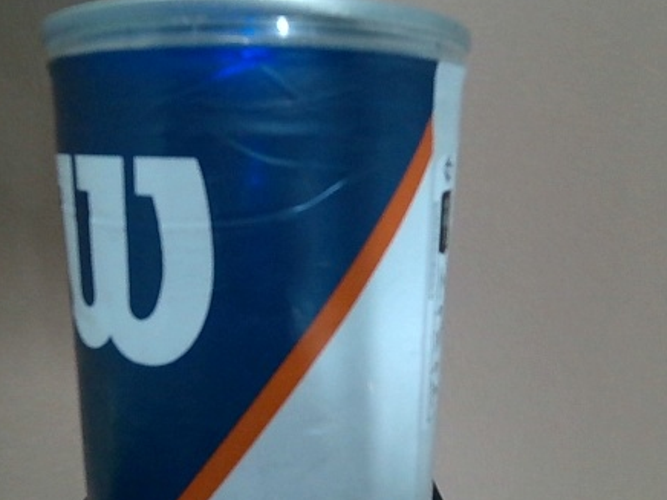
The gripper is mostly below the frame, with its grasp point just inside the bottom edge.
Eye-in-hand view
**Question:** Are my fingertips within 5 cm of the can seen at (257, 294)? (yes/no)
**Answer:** no

